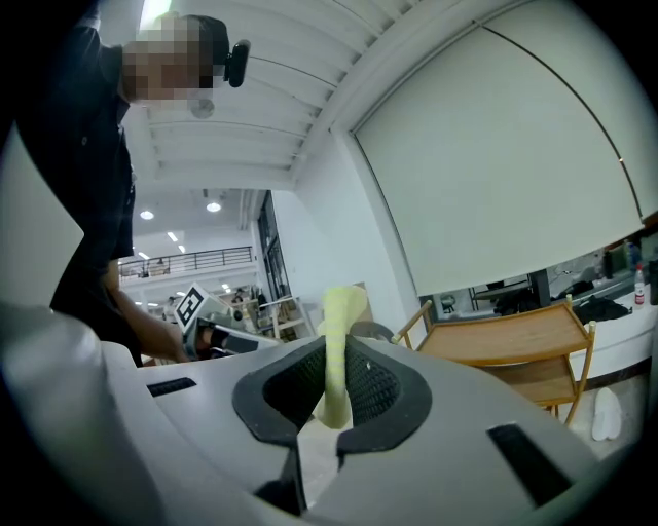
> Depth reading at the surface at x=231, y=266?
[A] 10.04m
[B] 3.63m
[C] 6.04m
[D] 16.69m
C
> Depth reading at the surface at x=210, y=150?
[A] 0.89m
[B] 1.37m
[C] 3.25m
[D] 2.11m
B
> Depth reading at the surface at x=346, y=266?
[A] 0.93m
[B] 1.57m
B
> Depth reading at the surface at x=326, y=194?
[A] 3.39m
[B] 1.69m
B
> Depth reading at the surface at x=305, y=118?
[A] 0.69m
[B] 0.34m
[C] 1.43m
C
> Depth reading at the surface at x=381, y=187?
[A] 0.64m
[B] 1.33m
B
